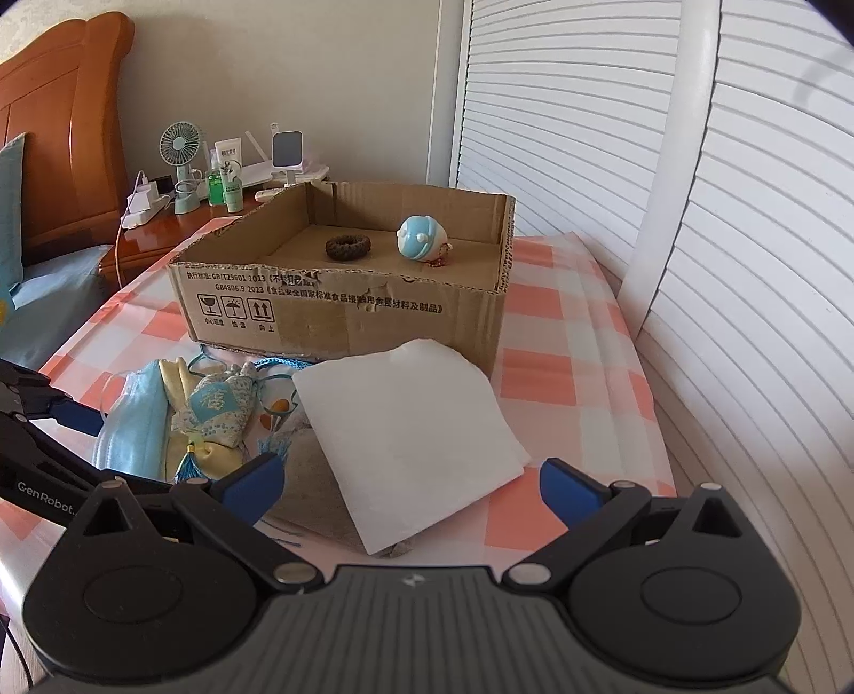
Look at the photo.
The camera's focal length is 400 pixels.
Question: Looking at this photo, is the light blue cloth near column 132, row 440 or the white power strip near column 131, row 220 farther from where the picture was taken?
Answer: The white power strip.

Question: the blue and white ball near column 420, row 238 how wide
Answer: 4.9 cm.

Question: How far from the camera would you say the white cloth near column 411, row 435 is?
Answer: 19.9 cm.

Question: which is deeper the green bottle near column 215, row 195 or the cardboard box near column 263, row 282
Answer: The green bottle.

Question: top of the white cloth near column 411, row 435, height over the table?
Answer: 5.1 cm.

